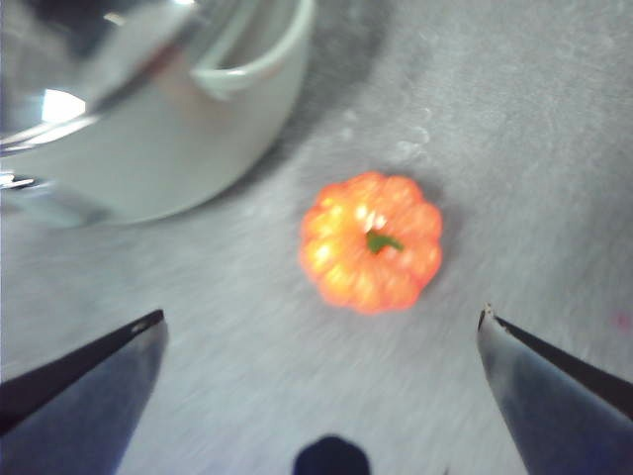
- Once the photo is flipped left to right, which side of the frame holds the lid, right or left?
- Right.
- Sweeping your gaze from the left side of the picture, which of the orange pumpkin or the lid would you notice later?
- The orange pumpkin.
